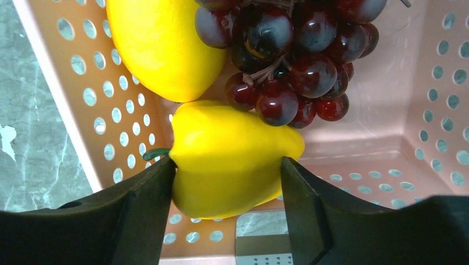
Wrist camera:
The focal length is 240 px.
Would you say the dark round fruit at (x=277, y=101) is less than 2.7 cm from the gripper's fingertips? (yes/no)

no

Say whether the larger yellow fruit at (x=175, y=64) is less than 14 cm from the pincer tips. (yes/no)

yes

